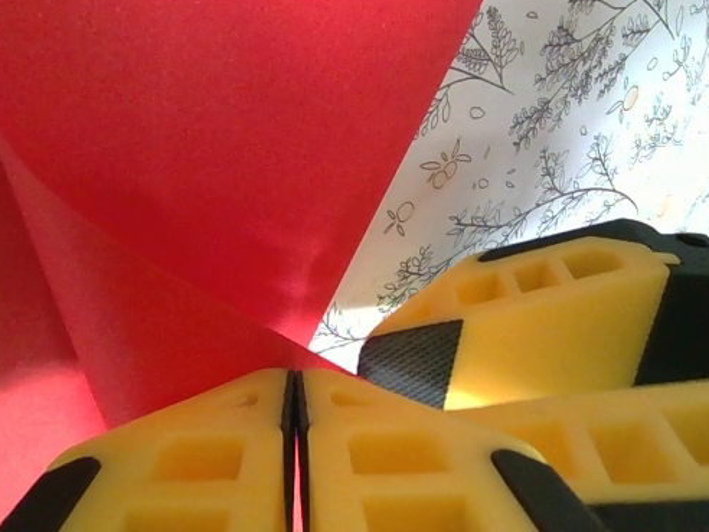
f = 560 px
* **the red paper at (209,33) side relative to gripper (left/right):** Left
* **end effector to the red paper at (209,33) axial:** 21 millimeters
